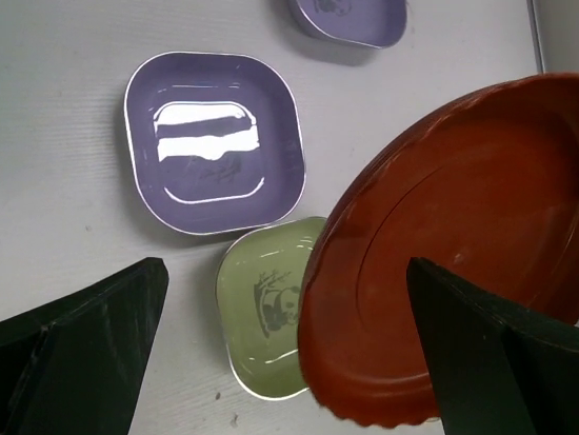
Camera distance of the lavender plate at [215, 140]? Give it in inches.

About 14.1 inches

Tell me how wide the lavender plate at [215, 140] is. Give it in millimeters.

About 145 millimeters

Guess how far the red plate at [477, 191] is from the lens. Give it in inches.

About 6.8 inches

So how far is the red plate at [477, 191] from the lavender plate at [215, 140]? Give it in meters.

About 0.245 meters

